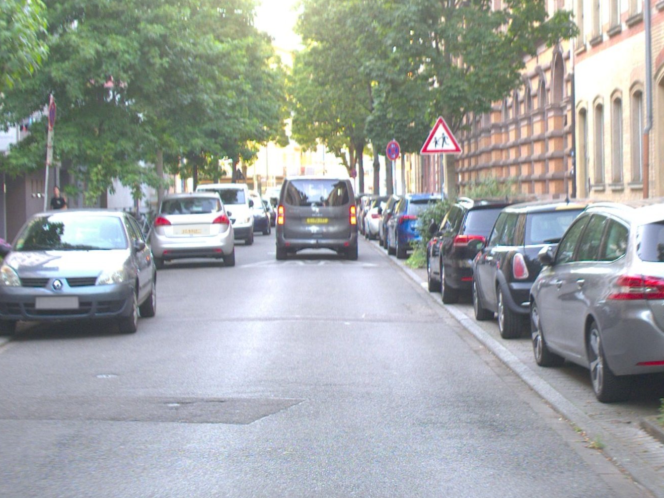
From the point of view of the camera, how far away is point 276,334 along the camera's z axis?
18901 mm

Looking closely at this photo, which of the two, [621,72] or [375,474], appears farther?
[621,72]

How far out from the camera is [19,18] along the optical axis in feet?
67.4

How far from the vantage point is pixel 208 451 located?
35.7ft

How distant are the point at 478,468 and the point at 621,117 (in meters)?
29.5

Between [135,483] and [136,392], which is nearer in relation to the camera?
[135,483]

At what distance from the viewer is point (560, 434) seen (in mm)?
11486

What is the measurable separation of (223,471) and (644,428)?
3.06 metres

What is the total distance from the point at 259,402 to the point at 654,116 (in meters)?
24.0

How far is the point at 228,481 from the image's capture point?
958 cm

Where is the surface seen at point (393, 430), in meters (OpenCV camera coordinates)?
(0.42, 1.23, 11.75)

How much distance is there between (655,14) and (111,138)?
11.6 metres

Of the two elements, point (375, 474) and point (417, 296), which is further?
point (417, 296)

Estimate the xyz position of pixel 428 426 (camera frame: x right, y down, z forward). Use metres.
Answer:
(0.66, 1.21, 11.86)

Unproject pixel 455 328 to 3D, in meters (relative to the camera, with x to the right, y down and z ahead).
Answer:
(1.44, 0.91, 20.13)

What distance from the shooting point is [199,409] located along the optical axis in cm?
1282

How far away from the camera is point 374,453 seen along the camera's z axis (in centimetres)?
1073

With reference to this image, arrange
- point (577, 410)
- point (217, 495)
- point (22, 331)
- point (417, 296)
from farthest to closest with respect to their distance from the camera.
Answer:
point (417, 296) → point (22, 331) → point (577, 410) → point (217, 495)

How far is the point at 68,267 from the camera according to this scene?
19.4m

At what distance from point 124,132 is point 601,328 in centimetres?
2457

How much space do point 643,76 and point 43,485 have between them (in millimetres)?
28078

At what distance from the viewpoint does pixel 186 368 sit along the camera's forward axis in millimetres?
15700

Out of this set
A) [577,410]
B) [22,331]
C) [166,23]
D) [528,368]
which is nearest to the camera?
[577,410]
